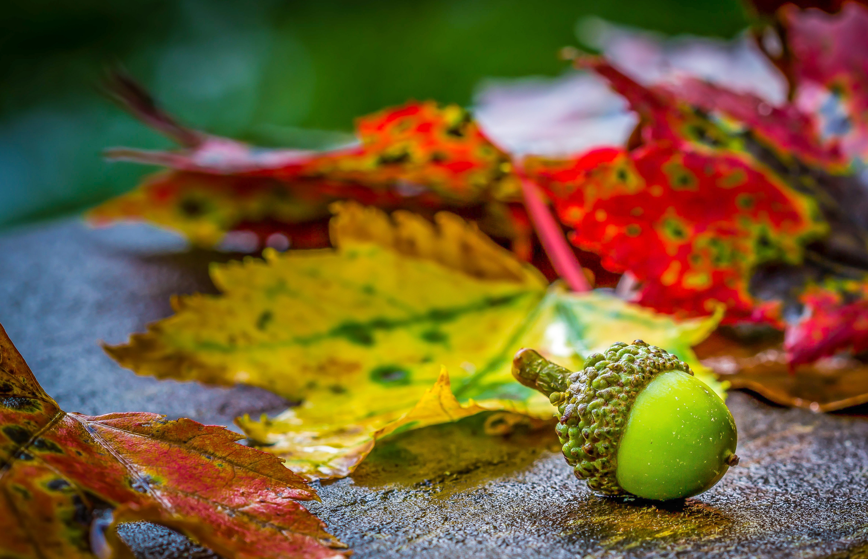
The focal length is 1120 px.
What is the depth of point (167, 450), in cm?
10.1
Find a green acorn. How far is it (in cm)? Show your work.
Position in the image: (635, 421)
Edges: (514, 364), (734, 464)
Size in pixels = sqrt((734 - 514)^2 + (464 - 364)^2) = 242 px
Real size: about 2.3 cm
Depth = focal length * real size / size in pixels = 1120 * 2.3 / 242 = 10.6 cm
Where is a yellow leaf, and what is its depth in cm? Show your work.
Position in the image: (388, 333)
Edges: (110, 351), (718, 316)
Size in pixels = sqrt((718 - 110)^2 + (351 - 316)^2) = 609 px
Real size: about 7.5 cm
Depth = focal length * real size / size in pixels = 1120 * 7.5 / 609 = 13.8 cm
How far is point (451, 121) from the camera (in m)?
0.152
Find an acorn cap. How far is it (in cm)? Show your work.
Position in the image: (595, 402)
Edges: (576, 476), (620, 343)
Size in pixels = sqrt((620 - 576)^2 + (476 - 343)^2) = 140 px
Real size: about 1.4 cm
Depth = focal length * real size / size in pixels = 1120 * 1.4 / 140 = 11.2 cm
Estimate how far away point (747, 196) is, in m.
0.143
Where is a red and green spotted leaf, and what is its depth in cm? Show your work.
Position in the image: (679, 222)
Edges: (525, 167), (798, 253)
Size in pixels = sqrt((798 - 525)^2 + (253 - 167)^2) = 286 px
Real size: about 3.6 cm
Depth = focal length * real size / size in pixels = 1120 * 3.6 / 286 = 14.1 cm
